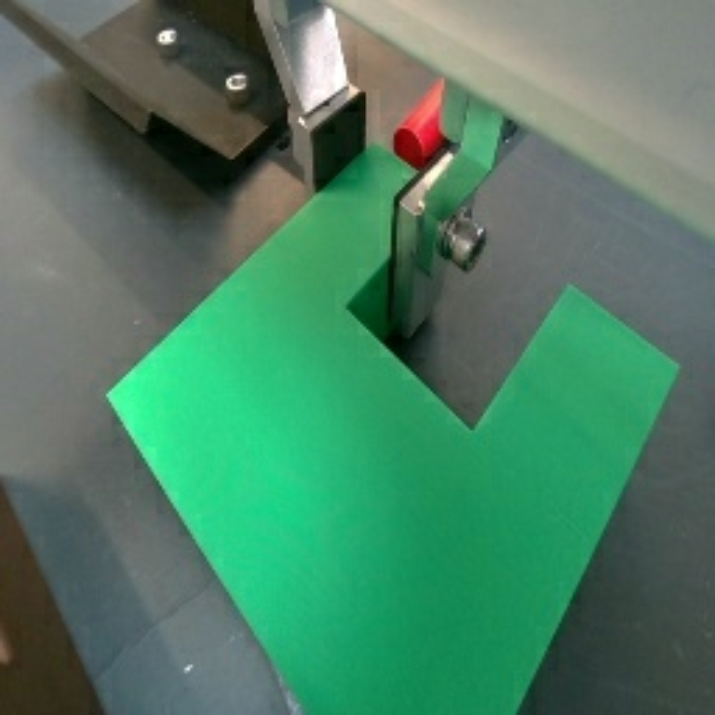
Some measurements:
- What is the direct line distance between the surface at column 322, row 557 and the surface at column 330, row 300?
[1] 5.5 centimeters
[2] 10.5 centimeters
- 1
- What is the direct line distance between the surface at column 241, row 113 and the surface at column 495, row 241?
[1] 23.1 centimeters
[2] 11.8 centimeters
- 2
- What is the direct line distance between the surface at column 294, row 439 and the surface at column 101, row 79?
[1] 5.7 centimeters
[2] 2.6 centimeters
[3] 12.4 centimeters
- 3
- am i right that the surface at column 495, row 241 is further from camera than the surface at column 241, row 113
[1] Yes
[2] No
- 2
- Is the surface at column 322, row 557 or is the surface at column 101, row 79 the farther one from the camera?
[1] the surface at column 101, row 79
[2] the surface at column 322, row 557
- 1
- How far away does the surface at column 322, row 666 sit from the point where this was shot?
[1] 8.8 centimeters
[2] 16.7 centimeters
- 1
